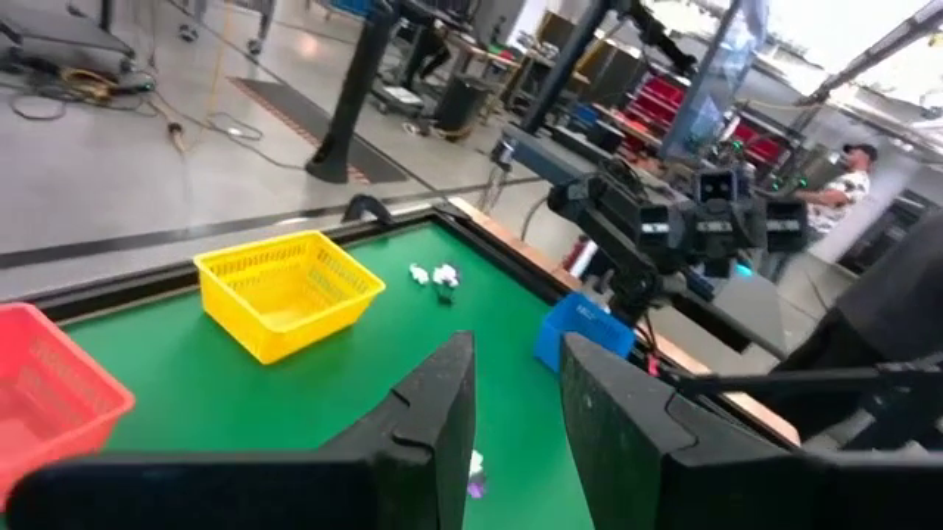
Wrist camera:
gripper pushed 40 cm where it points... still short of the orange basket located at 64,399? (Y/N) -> N
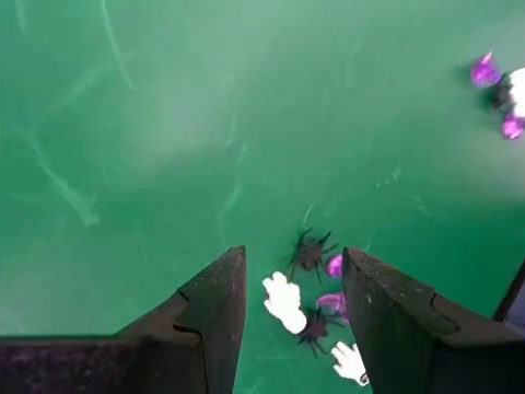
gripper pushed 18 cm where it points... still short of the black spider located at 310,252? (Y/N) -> N
